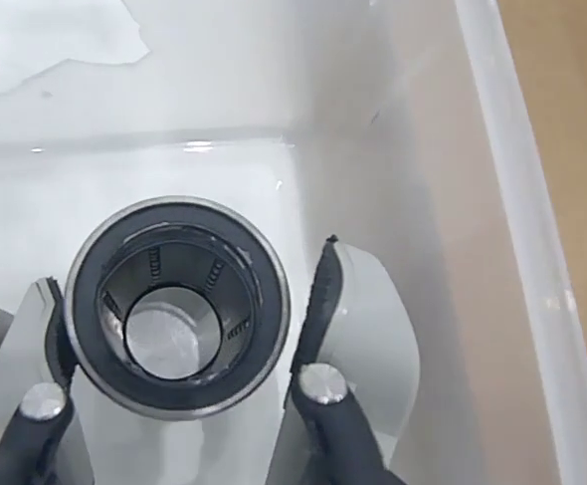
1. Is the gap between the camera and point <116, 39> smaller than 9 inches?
Yes
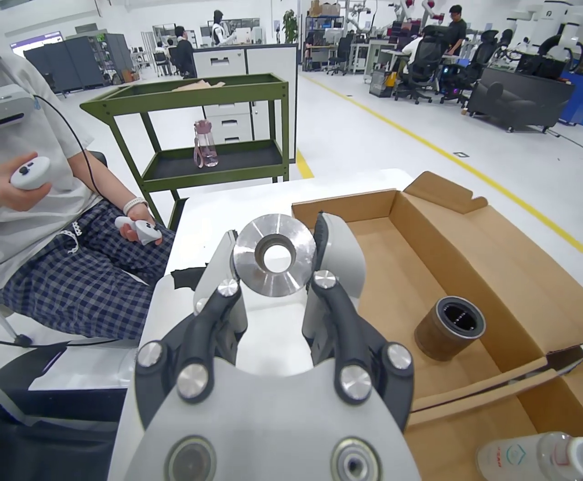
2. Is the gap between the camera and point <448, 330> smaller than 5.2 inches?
No
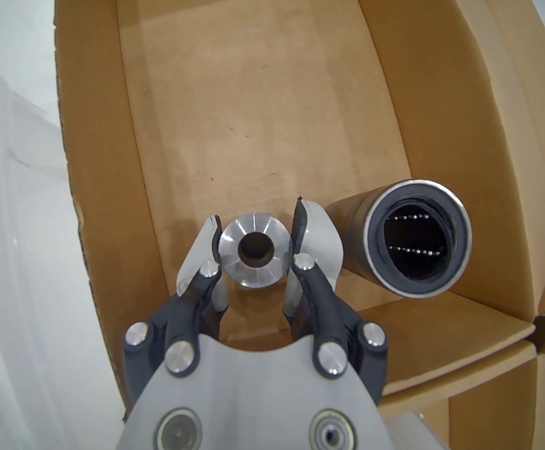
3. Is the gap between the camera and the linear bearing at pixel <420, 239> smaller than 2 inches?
No
